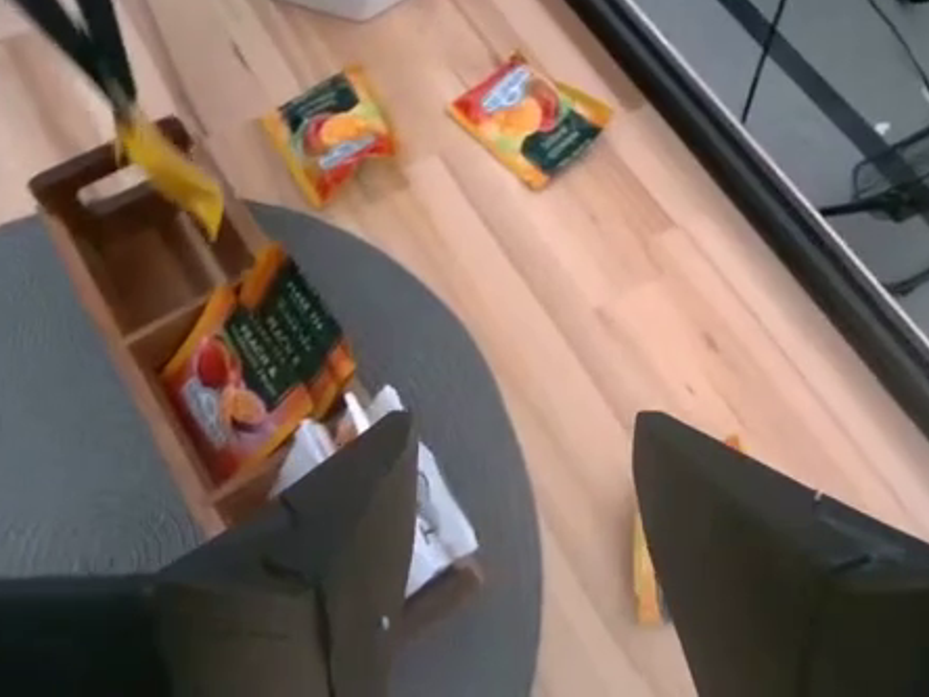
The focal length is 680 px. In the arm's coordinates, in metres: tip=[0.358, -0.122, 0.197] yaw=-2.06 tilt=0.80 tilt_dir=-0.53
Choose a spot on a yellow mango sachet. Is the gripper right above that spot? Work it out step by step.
Yellow mango sachet: pixel (185, 183)
Where the gripper would land: (476, 569)
Error right in the picture ≈ -0.113 m
Error up in the picture ≈ 0.125 m
Picture right, in the arm's axes = (cos(yaw), sin(yaw)) = (cos(-2.06), sin(-2.06)) = (-0.470, -0.883)
Picture up, in the arm's axes = (-sin(yaw), cos(yaw)) = (0.883, -0.470)
Move = error right × picture right + error up × picture up = -0.113 × (-0.470, -0.883) + 0.125 × (0.883, -0.470) = (0.163, 0.041) m
Goal = tip + move = (0.358, -0.122) + (0.163, 0.041) = (0.521, -0.081) m
Length of the move = √(0.163² + 0.041²) = 0.168 m
Lined up (within 0.02 m)? 0.168 ≥ 0.02, so no
